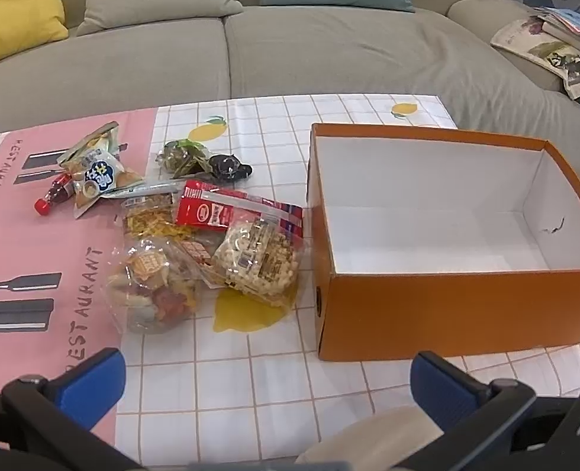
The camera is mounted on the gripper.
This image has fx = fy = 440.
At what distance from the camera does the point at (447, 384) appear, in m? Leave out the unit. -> 0.105
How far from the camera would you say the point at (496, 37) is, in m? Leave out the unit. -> 1.099
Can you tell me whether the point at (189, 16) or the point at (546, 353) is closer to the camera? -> point at (546, 353)
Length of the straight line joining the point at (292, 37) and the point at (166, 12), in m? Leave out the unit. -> 0.372
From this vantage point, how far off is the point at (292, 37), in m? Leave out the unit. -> 0.957
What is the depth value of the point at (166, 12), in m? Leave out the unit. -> 1.049
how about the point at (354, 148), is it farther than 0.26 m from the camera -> yes
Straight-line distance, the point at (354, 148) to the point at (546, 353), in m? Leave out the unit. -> 0.303
